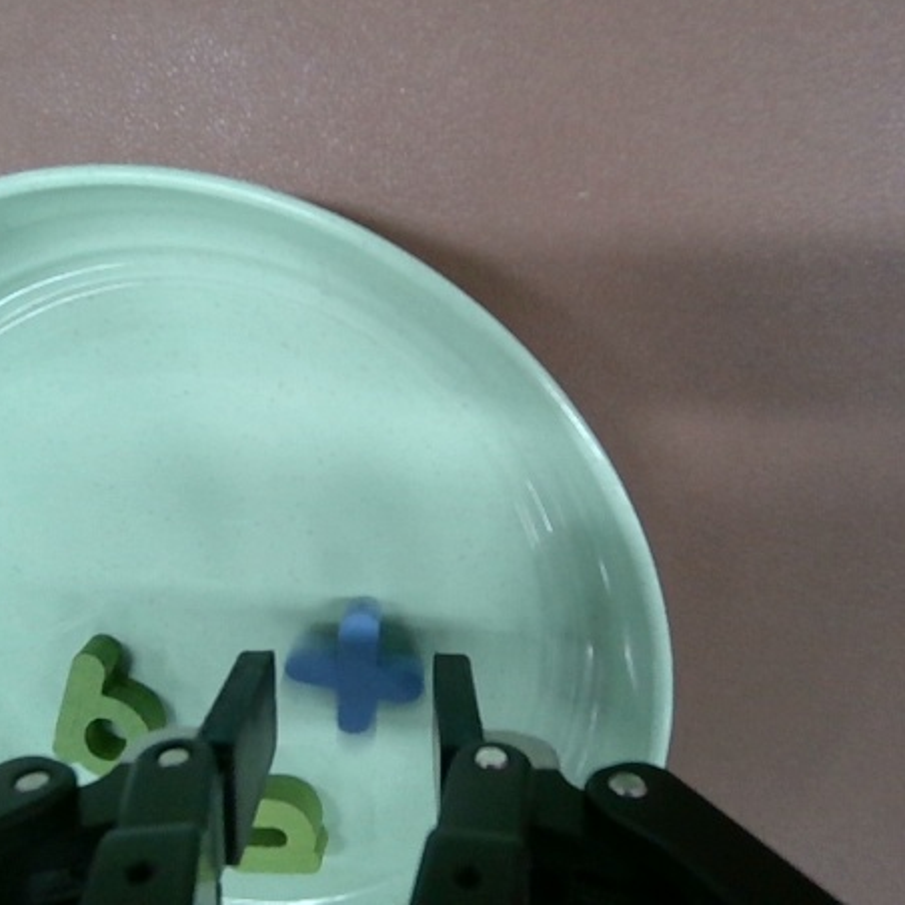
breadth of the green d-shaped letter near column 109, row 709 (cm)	2.3
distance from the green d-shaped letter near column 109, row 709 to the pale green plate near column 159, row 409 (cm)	7.2
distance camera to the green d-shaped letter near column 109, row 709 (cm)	17.8
